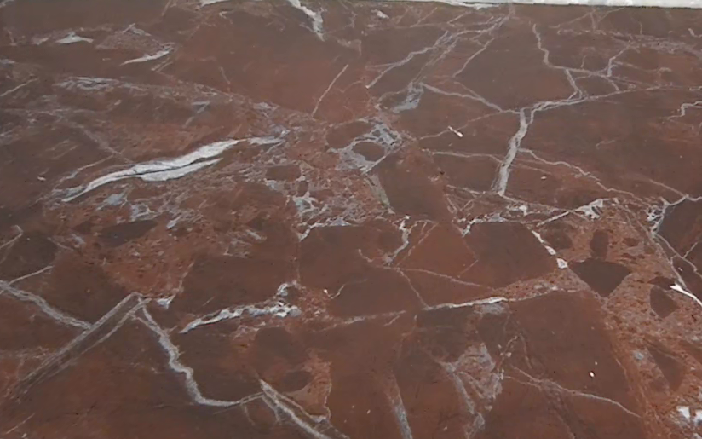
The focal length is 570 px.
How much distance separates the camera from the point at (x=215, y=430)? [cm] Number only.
24.8
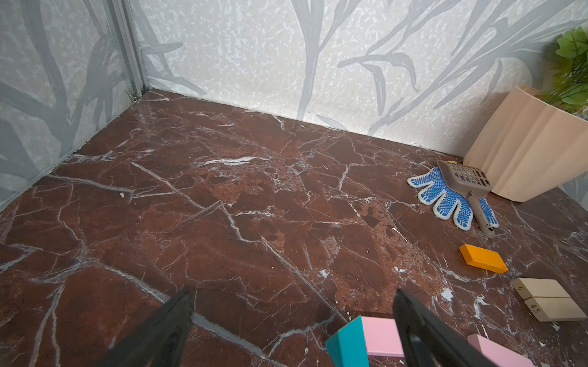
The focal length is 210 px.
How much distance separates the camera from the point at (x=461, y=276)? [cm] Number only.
30.4
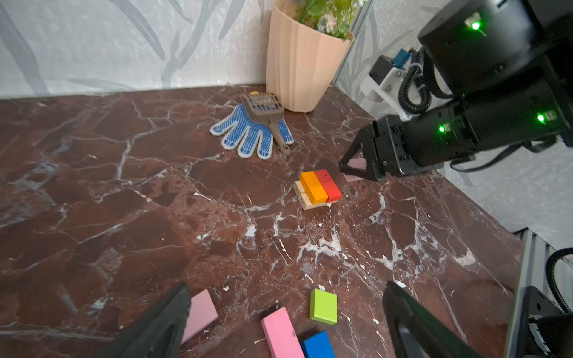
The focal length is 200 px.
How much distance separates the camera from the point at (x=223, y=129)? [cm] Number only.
41.4
